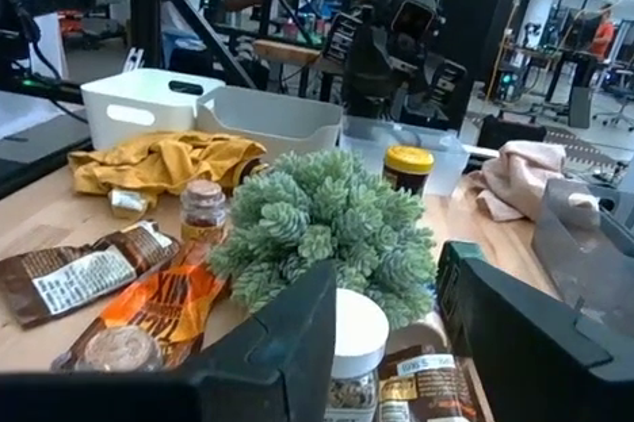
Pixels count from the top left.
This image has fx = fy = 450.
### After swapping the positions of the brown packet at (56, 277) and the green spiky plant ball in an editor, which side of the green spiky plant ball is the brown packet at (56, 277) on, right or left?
Right

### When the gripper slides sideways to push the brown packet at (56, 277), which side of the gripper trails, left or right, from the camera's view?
Right

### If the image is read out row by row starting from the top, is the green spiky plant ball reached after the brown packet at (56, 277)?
No

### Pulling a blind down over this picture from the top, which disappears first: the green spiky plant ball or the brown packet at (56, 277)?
The green spiky plant ball

